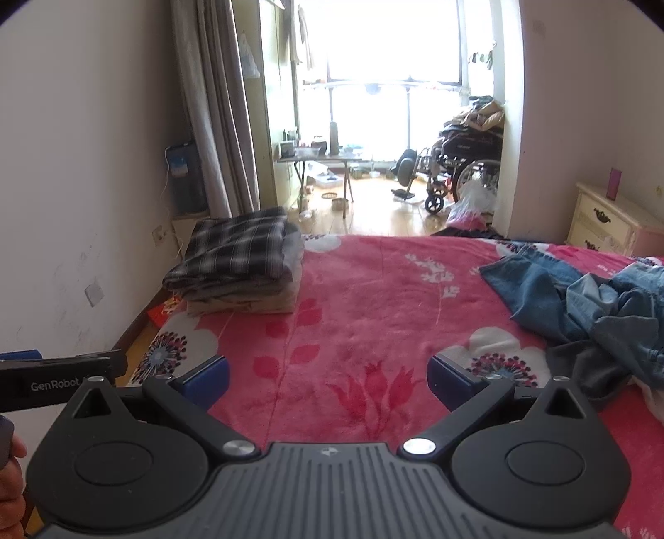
What's the distance from my viewpoint to the blanket at (374, 299) in inches? Round it. Answer in JSON.
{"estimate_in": 23}
depth check: point (317, 324) vs point (145, 167), which is farther
Answer in JSON.
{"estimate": "point (145, 167)"}
From this vantage point, how far off is point (123, 165) in inches? Round it. Answer in JSON.
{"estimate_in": 42}
